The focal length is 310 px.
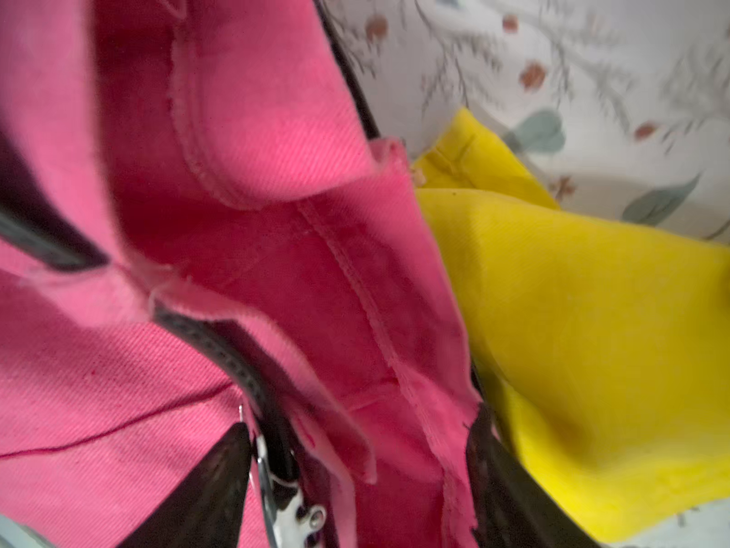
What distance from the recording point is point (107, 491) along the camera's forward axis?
105 millimetres

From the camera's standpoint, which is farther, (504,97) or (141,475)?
(504,97)

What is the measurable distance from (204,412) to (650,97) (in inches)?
8.33

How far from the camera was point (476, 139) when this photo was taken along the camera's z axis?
0.463 ft

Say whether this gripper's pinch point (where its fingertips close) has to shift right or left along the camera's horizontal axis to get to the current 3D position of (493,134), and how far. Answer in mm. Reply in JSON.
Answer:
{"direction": "right", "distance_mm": 61}

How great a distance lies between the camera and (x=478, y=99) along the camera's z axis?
147 millimetres

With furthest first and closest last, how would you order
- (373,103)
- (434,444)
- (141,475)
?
(373,103) → (434,444) → (141,475)

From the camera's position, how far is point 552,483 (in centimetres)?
12.4

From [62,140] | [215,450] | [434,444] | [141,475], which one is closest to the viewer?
[62,140]

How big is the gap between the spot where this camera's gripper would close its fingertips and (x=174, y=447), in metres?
0.062

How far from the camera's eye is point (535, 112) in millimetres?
143

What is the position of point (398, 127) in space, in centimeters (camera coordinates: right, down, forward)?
(1.7, -7.0, 15.6)

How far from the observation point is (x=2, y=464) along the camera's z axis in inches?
3.92

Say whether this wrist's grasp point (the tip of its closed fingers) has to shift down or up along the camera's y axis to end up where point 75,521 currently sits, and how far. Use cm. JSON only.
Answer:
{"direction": "down", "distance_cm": 3.6}

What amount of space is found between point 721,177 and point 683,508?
12.9 centimetres

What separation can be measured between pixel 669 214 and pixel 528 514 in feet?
0.467

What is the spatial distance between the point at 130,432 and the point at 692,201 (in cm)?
23.3

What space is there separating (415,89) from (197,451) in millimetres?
171

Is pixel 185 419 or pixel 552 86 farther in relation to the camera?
pixel 552 86

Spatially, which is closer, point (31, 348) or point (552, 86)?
point (31, 348)

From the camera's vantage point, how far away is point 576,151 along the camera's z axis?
141 millimetres

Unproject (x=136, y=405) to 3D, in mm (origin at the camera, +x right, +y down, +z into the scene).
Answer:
(-71, 38, 95)

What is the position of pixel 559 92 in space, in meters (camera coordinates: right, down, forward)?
(0.089, -0.077, 0.140)

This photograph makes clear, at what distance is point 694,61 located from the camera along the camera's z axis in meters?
0.130

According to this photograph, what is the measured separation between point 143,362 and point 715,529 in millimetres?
249

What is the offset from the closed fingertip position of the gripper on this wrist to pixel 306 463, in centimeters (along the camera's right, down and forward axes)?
(-1.8, 1.0, 0.7)

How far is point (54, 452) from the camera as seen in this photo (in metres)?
0.098
